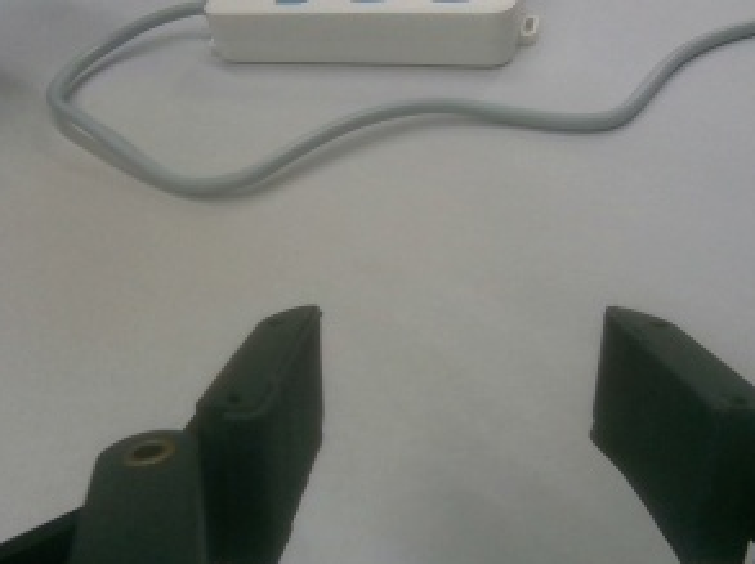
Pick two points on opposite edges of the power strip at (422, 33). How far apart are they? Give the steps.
Real size ≈ 17.3 cm
Edges: (212, 33), (537, 33)
Size in the image = 537 - 212 = 325 px
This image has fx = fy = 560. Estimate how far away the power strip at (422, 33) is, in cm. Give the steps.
Distance = focal length · real size / size in the image = 560 · 17.3 / 325 = 29.8 cm
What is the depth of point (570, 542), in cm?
14.5
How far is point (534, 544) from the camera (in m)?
0.146
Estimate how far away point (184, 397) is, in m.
0.184
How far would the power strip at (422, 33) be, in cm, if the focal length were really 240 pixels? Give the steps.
Distance = focal length · real size / size in the image = 240 · 17.3 / 325 = 12.8 cm
